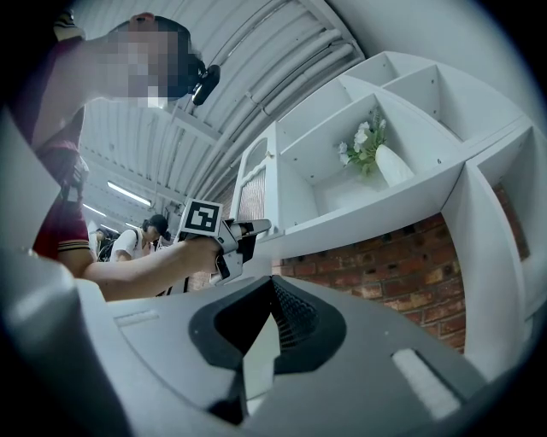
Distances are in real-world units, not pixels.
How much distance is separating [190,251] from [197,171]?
2.50 metres

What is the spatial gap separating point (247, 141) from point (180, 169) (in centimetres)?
161.7

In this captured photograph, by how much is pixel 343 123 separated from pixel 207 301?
524 millimetres

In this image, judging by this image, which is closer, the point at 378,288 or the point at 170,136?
the point at 378,288

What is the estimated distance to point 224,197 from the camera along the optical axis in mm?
1811

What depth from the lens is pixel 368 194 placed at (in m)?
0.41

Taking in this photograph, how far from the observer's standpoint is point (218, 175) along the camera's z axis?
176.4 centimetres

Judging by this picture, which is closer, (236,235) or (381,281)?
(236,235)

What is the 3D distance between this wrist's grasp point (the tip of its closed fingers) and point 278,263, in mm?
602

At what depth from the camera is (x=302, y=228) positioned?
28.2 centimetres

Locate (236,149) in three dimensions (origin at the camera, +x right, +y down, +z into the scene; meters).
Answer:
(-0.447, -0.766, 1.400)

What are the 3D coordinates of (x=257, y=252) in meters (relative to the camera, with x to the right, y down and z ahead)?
(-0.062, 0.141, 0.469)

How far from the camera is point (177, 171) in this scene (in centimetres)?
207.6

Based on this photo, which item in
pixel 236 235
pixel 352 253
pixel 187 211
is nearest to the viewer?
pixel 187 211

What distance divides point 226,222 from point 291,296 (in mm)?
188

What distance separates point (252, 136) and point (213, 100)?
72.3cm

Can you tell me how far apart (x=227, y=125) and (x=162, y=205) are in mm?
3076

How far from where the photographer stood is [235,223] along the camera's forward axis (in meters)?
0.24

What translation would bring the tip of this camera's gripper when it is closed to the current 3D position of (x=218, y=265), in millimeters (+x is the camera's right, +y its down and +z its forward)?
(-94, 40, 108)

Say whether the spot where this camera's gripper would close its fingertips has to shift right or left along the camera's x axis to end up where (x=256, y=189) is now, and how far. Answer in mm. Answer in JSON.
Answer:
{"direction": "left", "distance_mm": 62}

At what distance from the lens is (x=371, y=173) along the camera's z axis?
0.42 metres

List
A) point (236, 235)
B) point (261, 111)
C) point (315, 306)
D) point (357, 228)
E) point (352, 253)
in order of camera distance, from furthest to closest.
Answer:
point (261, 111) > point (352, 253) > point (357, 228) > point (236, 235) > point (315, 306)

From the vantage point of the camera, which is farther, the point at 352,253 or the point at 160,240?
the point at 160,240

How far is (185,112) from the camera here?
1209 mm

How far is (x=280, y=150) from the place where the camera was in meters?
0.49

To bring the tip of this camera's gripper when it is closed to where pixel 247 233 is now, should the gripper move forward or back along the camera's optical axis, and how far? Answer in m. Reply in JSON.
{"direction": "forward", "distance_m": 0.149}

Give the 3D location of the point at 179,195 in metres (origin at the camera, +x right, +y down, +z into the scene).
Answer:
(-2.252, -0.446, 2.671)
